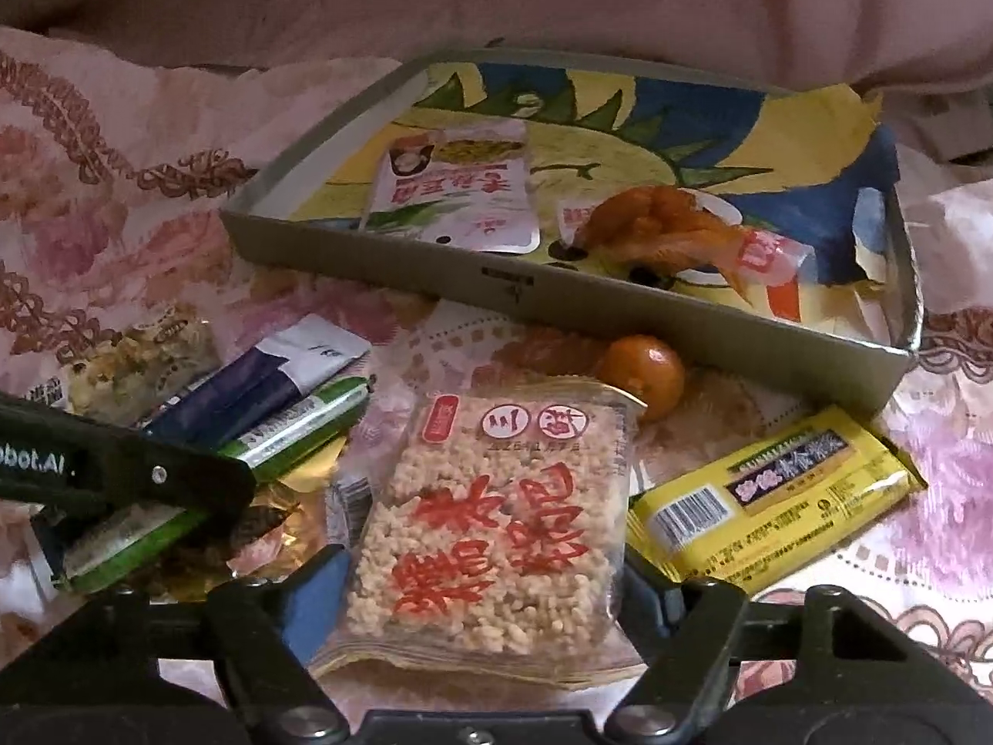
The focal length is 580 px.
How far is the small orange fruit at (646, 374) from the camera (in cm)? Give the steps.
True size ≈ 3.4 cm
Endpoints: (611, 342), (678, 403)
Size in the image = √((678 − 611)² + (403 − 342)²) = 91 px
Distance from the camera = focal length × true size / size in the image = 580 × 3.4 / 91 = 21.7 cm
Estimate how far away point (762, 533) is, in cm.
16.6
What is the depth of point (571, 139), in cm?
34.9
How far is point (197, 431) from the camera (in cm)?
21.2
